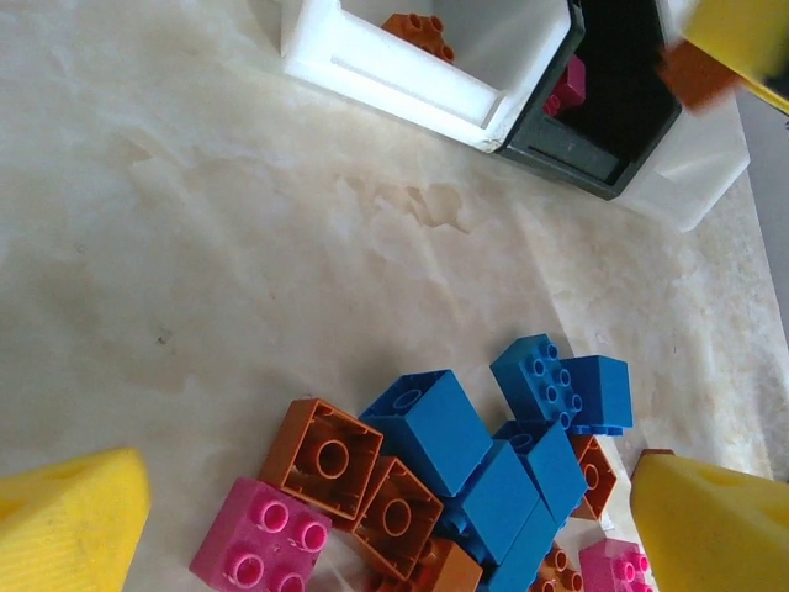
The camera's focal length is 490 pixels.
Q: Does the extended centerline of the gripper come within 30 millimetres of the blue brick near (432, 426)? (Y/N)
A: N
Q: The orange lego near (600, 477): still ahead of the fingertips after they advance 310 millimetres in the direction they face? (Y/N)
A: N
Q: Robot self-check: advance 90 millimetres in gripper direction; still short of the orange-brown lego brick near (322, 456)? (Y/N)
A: N
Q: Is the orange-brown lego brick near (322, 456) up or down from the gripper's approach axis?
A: down
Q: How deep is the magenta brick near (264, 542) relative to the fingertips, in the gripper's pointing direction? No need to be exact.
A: roughly 32 millimetres
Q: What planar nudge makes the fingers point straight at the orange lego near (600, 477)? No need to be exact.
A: right: 115 millimetres and down: 130 millimetres
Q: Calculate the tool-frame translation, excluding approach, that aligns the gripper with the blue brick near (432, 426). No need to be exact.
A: right: 16 millimetres and down: 53 millimetres
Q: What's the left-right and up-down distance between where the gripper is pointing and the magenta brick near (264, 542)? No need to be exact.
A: left: 39 millimetres and down: 61 millimetres
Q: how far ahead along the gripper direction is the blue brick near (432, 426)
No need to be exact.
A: roughly 76 millimetres
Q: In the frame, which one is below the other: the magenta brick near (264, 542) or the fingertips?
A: the magenta brick near (264, 542)
